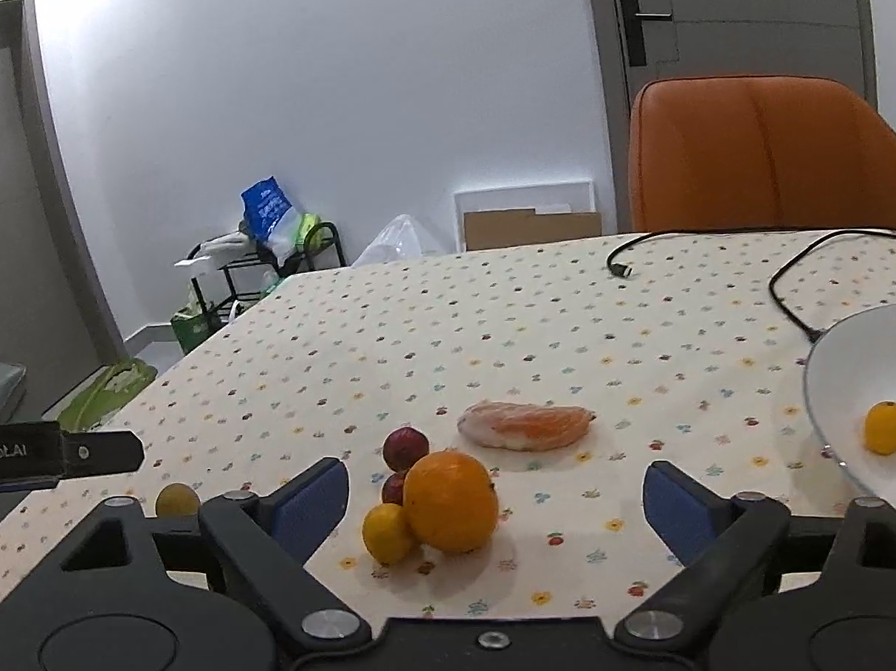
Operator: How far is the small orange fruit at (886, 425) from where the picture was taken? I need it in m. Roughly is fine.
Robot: About 0.21m
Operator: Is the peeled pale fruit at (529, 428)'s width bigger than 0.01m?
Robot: Yes
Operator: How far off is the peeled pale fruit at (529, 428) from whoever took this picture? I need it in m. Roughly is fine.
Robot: About 0.28m
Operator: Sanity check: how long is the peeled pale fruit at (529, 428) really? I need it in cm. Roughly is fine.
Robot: About 7cm
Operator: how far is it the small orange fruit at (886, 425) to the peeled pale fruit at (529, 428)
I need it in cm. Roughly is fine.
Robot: About 18cm
